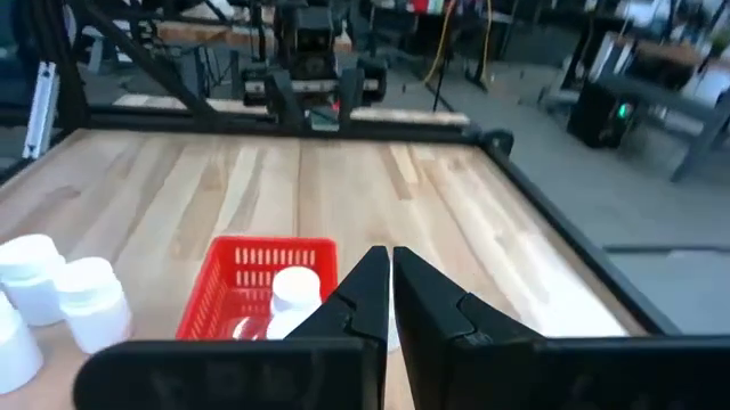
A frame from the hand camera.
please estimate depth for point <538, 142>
About 326 cm.

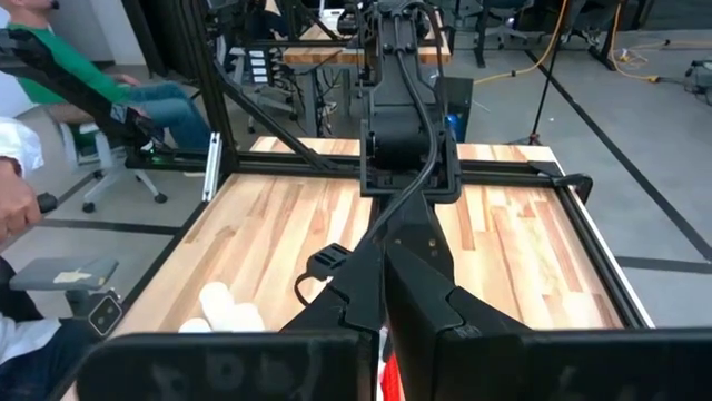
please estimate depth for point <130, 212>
About 209 cm.

